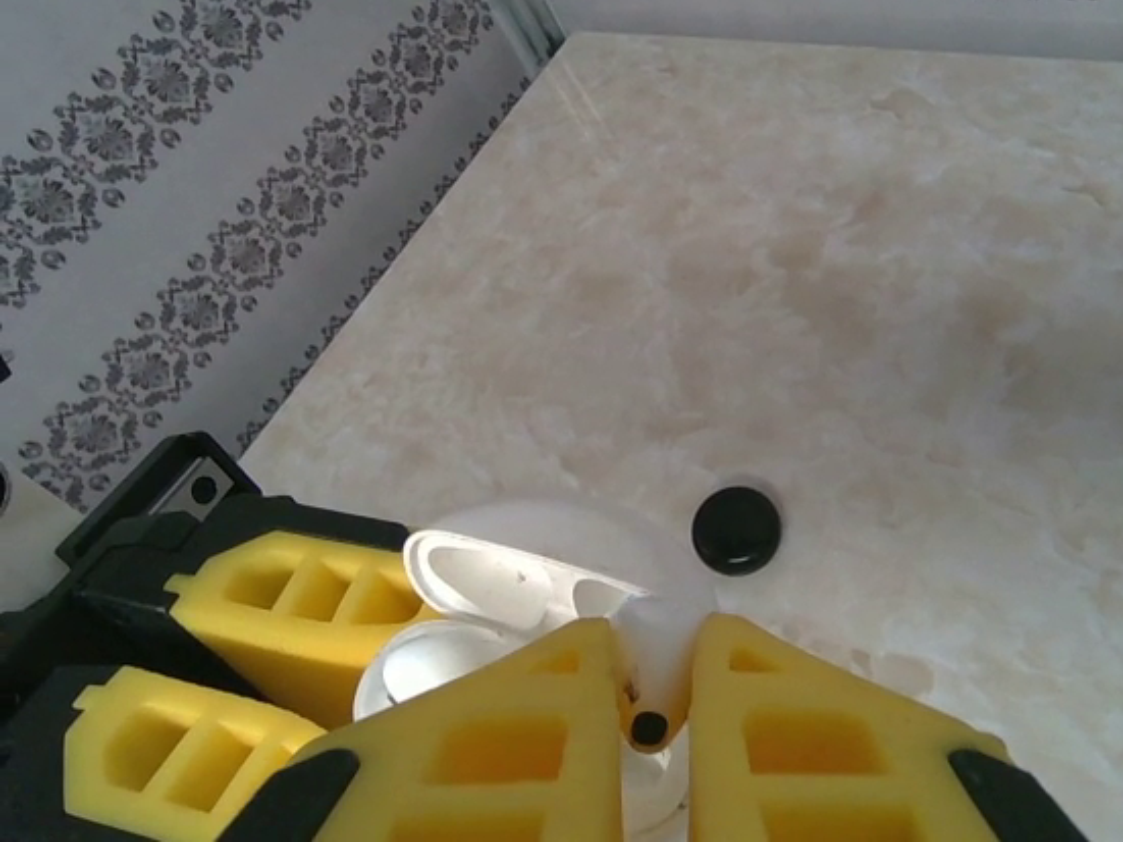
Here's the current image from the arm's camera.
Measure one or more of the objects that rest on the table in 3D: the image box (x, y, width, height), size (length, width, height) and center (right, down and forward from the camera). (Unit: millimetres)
black round cap: [693, 485, 90, 92], [47, 45, 19], [97, 62, 434] mm

